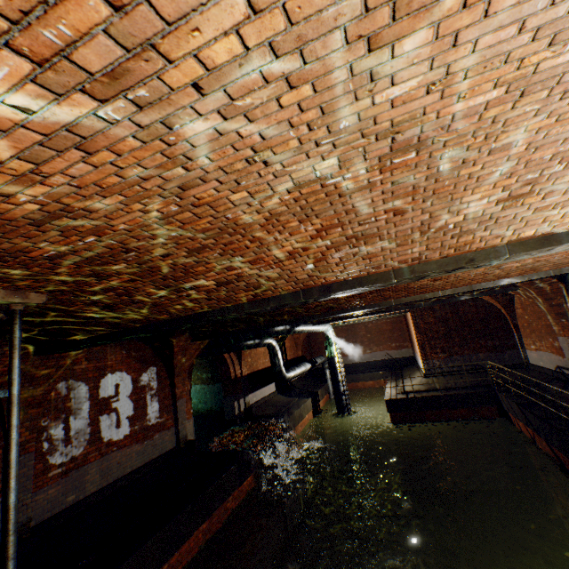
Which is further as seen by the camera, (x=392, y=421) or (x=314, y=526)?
(x=392, y=421)

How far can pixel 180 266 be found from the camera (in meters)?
3.12

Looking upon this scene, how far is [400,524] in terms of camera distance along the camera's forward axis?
41.7 feet

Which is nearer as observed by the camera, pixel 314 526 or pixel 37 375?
pixel 37 375

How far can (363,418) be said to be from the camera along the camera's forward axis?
24.5 meters

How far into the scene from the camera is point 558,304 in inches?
422

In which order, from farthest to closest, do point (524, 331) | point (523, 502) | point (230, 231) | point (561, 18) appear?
point (524, 331)
point (523, 502)
point (230, 231)
point (561, 18)

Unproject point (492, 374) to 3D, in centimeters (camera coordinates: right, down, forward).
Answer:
(1098, 475, 1498)

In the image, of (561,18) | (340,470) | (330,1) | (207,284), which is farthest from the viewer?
(340,470)

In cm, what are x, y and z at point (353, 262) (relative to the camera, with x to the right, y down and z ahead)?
(83, -26, 343)

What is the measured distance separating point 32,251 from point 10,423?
6.86 feet

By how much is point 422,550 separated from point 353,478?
6295 mm

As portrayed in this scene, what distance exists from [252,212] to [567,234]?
136 inches

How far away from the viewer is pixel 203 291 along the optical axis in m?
3.88

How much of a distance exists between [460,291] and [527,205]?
578cm

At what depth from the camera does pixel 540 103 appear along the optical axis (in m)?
1.53

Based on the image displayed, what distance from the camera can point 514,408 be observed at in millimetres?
11336

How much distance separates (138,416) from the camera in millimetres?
9203

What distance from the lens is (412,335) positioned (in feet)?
65.8

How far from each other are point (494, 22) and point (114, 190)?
75.0 inches

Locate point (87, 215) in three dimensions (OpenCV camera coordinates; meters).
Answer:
(-1.30, -0.46, 1.88)

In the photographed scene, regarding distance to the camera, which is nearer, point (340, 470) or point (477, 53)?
point (477, 53)

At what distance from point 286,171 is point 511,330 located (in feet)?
60.6
